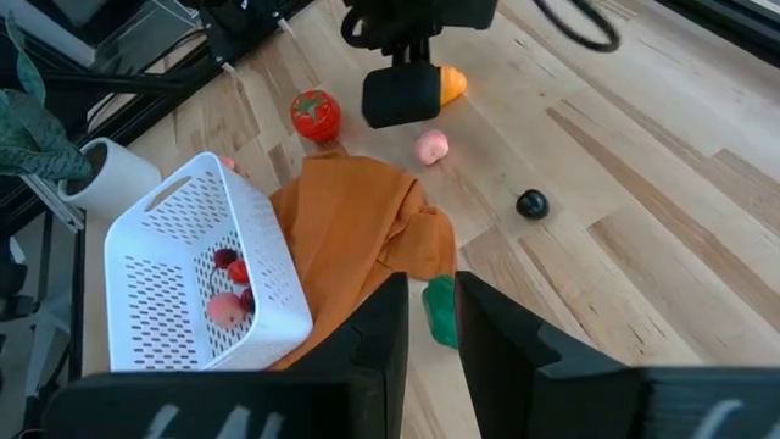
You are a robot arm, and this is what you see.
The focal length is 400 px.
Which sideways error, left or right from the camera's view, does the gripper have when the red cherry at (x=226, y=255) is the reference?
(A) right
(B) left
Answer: (A) right
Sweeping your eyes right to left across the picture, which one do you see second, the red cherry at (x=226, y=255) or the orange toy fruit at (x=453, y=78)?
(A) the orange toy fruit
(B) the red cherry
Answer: (B) the red cherry
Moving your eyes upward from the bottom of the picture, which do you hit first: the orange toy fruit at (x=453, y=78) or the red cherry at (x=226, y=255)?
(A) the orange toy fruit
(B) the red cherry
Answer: (B) the red cherry
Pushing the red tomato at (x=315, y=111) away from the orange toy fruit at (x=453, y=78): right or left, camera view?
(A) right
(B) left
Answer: (B) left
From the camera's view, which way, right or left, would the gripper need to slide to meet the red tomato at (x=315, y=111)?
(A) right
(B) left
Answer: (B) left
